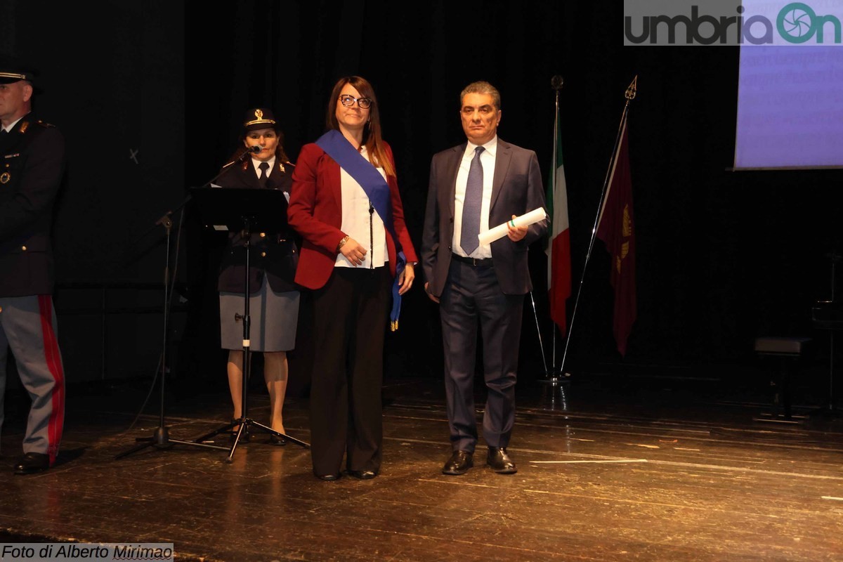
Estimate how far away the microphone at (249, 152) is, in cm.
403.1
